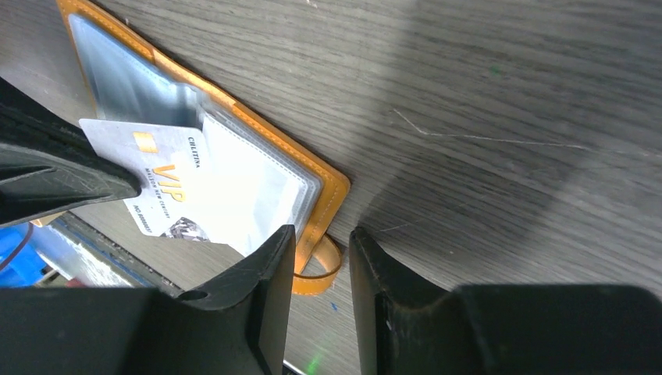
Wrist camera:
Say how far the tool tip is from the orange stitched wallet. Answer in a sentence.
The orange stitched wallet sits 0.013 m from the gripper's fingertips.

